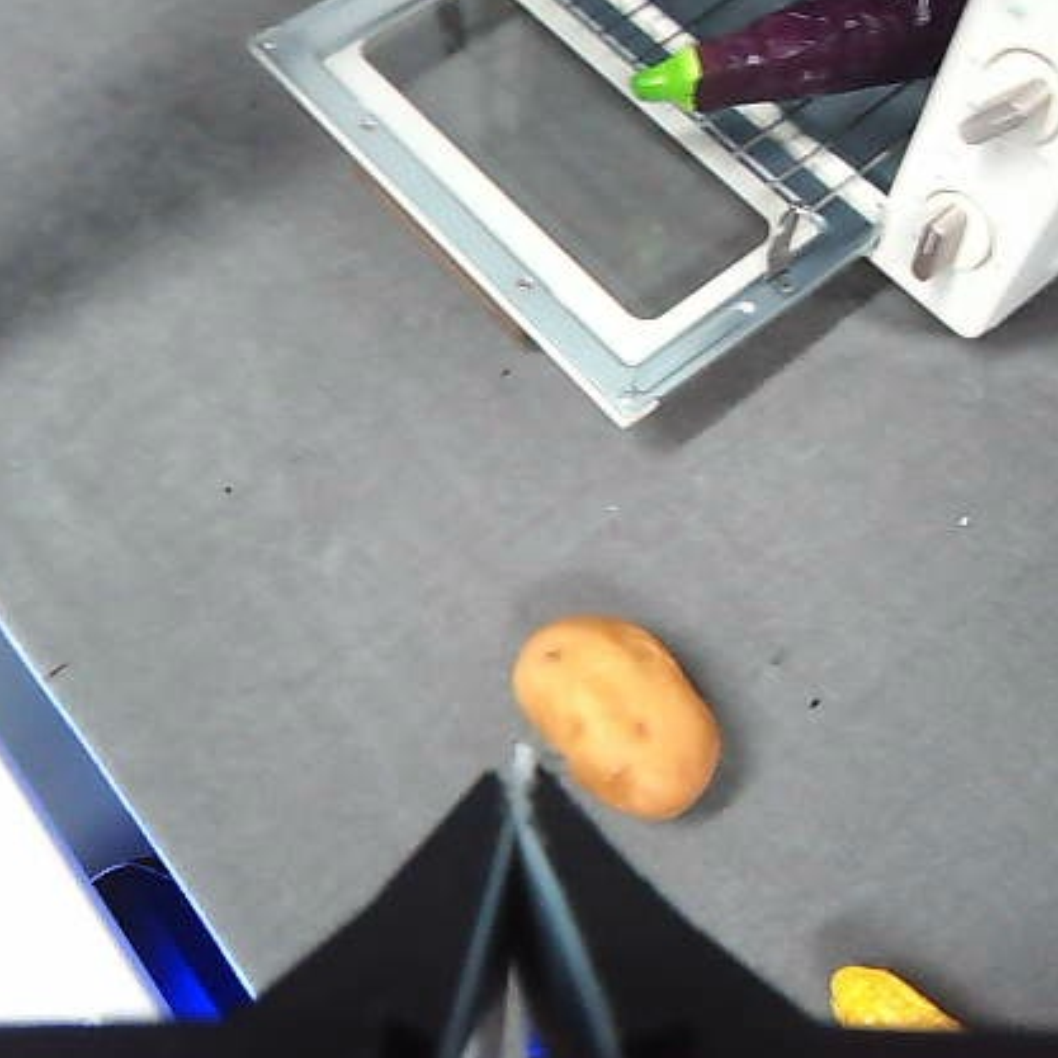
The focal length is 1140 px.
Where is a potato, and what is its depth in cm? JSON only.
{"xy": [597, 683], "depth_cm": 44.2}
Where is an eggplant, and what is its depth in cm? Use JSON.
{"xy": [881, 34], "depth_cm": 48.5}
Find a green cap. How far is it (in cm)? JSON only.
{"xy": [671, 79], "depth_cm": 50.1}
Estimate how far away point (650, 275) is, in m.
0.58
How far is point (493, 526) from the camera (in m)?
0.53
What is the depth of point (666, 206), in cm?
59.6
